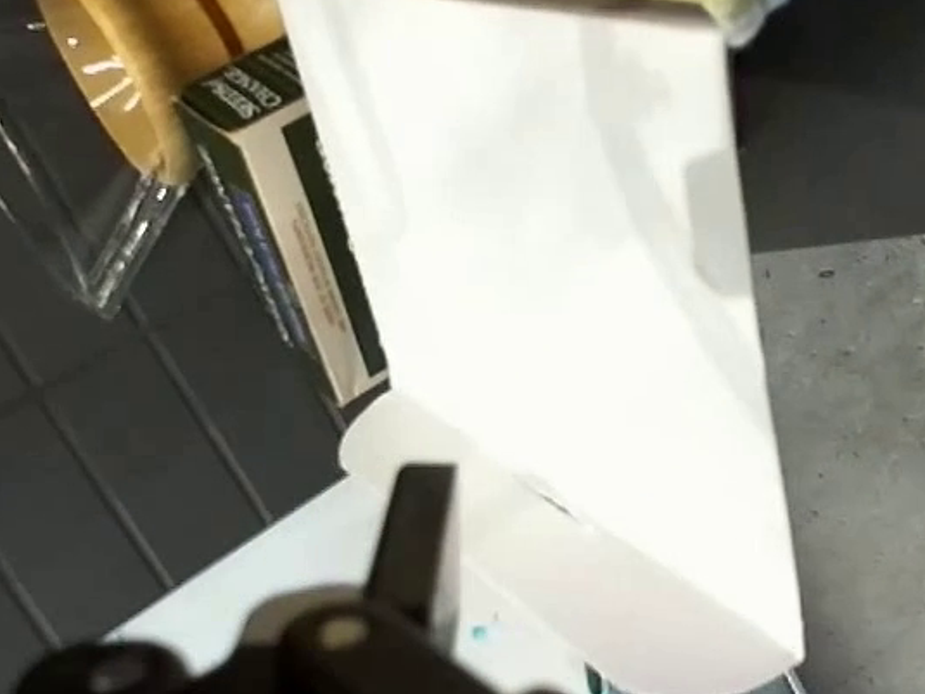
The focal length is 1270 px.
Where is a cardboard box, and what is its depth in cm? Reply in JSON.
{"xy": [244, 106], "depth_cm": 33.0}
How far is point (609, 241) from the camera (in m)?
0.219
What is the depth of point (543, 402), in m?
0.268
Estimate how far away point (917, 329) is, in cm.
91.4
